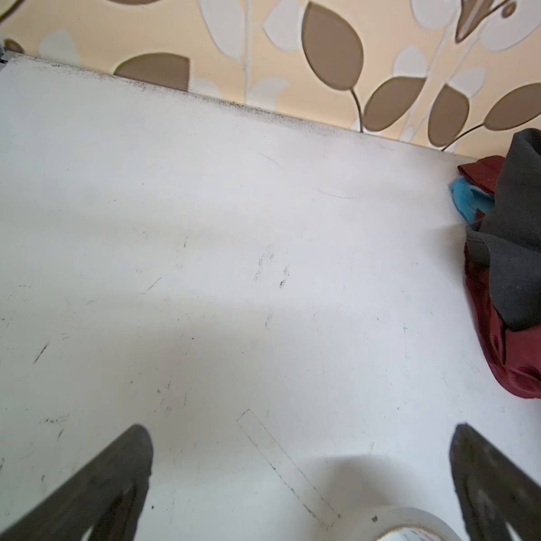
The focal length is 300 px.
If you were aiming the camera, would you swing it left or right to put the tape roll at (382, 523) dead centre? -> right
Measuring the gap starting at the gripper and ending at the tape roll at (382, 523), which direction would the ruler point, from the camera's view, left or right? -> right
